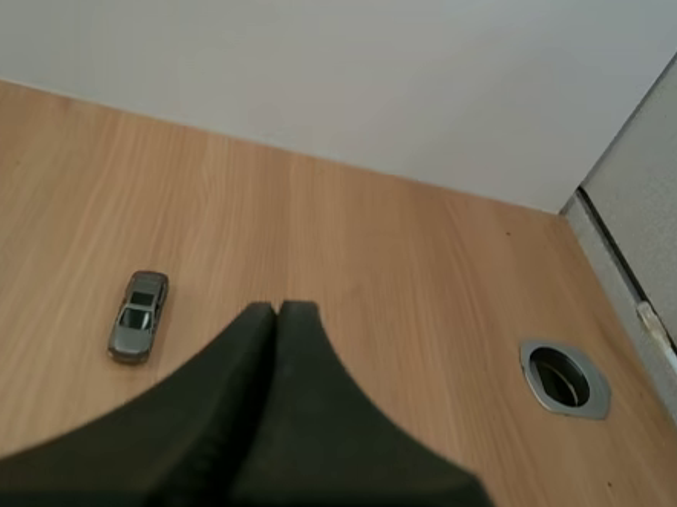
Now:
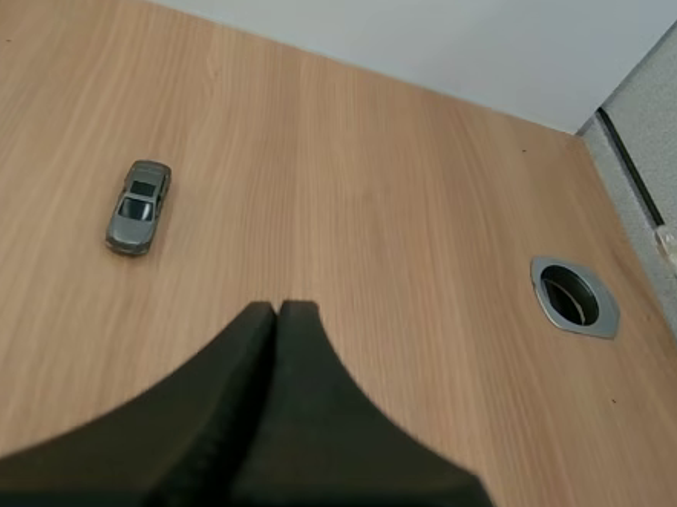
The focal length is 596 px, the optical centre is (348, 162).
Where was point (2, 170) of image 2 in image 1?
[11, 288]
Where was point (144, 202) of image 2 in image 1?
[144, 312]
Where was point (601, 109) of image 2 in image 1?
[580, 188]
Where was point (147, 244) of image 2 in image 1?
[147, 352]
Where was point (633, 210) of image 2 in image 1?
[618, 286]
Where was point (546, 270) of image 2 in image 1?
[534, 352]
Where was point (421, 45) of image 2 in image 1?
[403, 140]
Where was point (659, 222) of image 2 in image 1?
[643, 298]
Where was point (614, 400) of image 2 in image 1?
[610, 483]
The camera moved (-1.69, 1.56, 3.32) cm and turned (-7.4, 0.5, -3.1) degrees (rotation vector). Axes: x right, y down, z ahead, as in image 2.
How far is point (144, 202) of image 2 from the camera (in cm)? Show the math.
Same point in image 1: (144, 312)
Lens distortion: small
Without the rotation = (144, 312) rotated by (7.4, -0.5, 3.1) degrees = (137, 222)
Parallax in y = 222 − 202 = 20 px
Pixels from centre = 222 − 162 = 60 px
Depth = (focal length × move down − pixels from centre × move ahead) ÷ parallax = (596 × 1.56 − 60 × 3.32) ÷ 20 = (929.76 − 199.2) ÷ 20 = 730.56 ÷ 20 = 36.5 cm
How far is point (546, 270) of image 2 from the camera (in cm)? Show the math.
Same point in image 1: (534, 352)
Lens distortion: small
Without the rotation = (534, 352) rotated by (7.4, -0.5, 3.1) degrees = (514, 279)
Parallax in x = 514 − 546 = -32 px
Pixels from centre = 514 − 348 = 166 px
Depth = (focal length × move right − pixels from centre × move ahead) ÷ parallax = (596 × (-1.69) − 166 × 3.32) ÷ (-32) = (-1007.24 − 551.12) ÷ (-32) = -1558.36 ÷ (-32) = 48.7 cm
